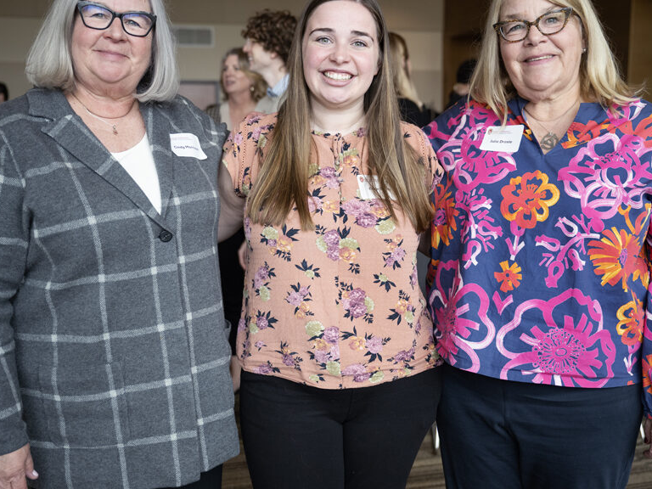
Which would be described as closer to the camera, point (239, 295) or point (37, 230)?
point (37, 230)

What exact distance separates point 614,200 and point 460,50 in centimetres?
1013

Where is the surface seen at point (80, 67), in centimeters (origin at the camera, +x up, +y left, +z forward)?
(40, 56, 143)

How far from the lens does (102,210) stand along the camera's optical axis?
135cm

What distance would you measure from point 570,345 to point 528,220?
319 mm

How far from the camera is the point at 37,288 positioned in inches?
53.0

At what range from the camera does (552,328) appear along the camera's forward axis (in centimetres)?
155

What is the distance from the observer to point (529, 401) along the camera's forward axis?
159 cm

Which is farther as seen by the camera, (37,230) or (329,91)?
(329,91)

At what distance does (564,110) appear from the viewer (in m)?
1.67

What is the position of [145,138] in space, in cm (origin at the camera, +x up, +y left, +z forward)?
(25, 43, 151)

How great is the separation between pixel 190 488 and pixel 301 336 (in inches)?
17.8

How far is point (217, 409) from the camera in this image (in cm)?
152

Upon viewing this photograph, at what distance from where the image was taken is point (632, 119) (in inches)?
61.7

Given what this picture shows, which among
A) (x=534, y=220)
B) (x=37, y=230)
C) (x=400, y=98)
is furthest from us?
(x=400, y=98)

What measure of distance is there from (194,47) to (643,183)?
30.8 ft

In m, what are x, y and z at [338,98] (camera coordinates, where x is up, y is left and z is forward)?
(0.37, -0.03, 1.58)

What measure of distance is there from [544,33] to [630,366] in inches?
33.9

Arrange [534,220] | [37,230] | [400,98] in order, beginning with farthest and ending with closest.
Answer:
[400,98], [534,220], [37,230]

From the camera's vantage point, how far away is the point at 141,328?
1.40m

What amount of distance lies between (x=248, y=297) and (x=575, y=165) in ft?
2.86

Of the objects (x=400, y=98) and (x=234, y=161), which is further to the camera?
(x=400, y=98)

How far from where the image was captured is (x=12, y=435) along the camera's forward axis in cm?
133
